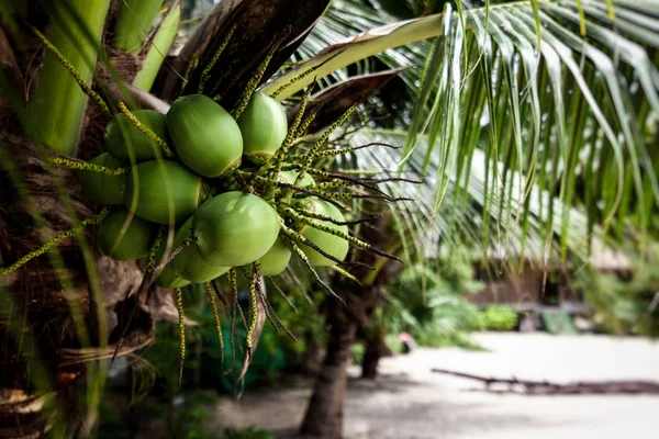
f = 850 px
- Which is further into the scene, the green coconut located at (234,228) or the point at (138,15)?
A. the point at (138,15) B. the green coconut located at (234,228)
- A. the point at (138,15)
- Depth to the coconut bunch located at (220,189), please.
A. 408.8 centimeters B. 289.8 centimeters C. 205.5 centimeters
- C. 205.5 centimeters
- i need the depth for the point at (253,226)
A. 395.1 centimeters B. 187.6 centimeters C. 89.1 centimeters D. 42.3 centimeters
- B. 187.6 centimeters
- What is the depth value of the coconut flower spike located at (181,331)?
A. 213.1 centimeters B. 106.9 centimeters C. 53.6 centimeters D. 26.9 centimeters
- A. 213.1 centimeters
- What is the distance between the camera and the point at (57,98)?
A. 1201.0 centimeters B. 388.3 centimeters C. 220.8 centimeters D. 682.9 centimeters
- C. 220.8 centimeters
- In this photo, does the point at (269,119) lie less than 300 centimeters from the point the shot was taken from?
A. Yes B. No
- A. Yes
